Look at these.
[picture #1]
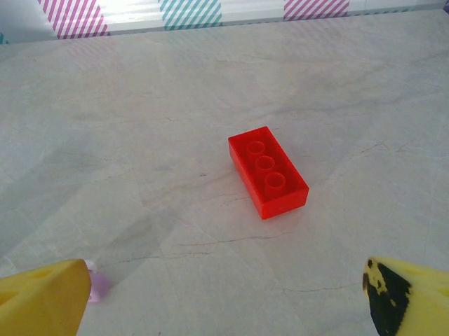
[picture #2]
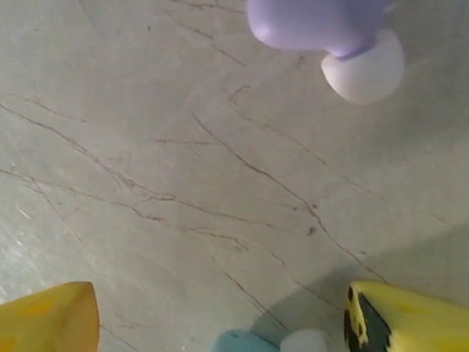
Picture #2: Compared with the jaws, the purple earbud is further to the right in the image.
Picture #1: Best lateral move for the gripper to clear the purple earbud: right.
